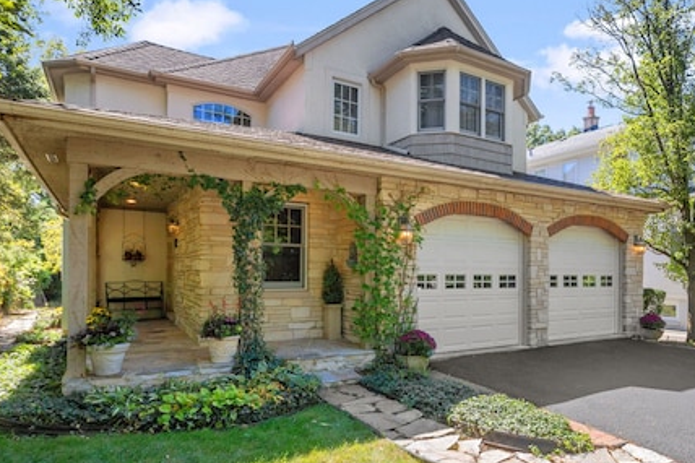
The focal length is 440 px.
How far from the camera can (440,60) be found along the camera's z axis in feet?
31.7

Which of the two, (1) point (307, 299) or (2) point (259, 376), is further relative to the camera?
(1) point (307, 299)

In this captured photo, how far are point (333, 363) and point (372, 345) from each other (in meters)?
0.75

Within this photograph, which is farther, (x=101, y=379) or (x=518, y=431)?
(x=101, y=379)

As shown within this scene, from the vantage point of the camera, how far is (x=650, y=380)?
234 inches

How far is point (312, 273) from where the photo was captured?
27.8 ft

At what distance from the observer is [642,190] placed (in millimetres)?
10434

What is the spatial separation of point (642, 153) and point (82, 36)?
39.4 feet

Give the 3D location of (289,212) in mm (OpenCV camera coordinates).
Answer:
(-1019, -334, 8574)

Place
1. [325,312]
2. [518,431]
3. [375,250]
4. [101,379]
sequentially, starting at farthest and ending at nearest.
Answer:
1. [325,312]
2. [375,250]
3. [101,379]
4. [518,431]

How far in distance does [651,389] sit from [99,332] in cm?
736

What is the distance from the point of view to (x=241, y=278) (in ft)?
21.2

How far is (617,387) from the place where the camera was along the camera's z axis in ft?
18.6

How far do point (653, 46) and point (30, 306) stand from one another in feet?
77.7

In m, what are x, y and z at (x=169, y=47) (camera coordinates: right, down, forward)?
(-5.14, -5.39, 14.51)

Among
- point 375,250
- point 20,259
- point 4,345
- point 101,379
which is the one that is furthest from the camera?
point 20,259

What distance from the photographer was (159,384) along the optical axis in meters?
5.83

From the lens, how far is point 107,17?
814 cm

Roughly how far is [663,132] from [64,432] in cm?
1169

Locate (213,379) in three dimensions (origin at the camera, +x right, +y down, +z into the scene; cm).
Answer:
(-171, 195, 594)

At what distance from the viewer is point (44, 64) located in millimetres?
11103

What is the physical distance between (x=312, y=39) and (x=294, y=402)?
775 cm

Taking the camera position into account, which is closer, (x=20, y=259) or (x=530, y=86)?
(x=530, y=86)
